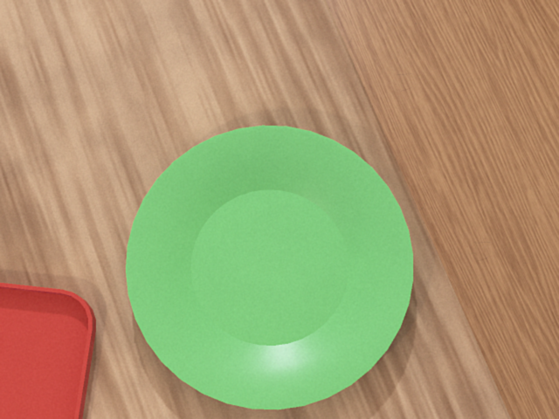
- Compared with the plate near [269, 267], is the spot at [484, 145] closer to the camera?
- no
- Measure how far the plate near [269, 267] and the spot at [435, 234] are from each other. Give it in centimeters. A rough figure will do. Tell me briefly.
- The straight-line distance between the plate near [269, 267] and the spot at [435, 234] is 97cm.
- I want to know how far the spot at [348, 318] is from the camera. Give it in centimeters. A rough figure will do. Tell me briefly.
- From the viewpoint of this photo, the spot at [348, 318] is 50cm away.
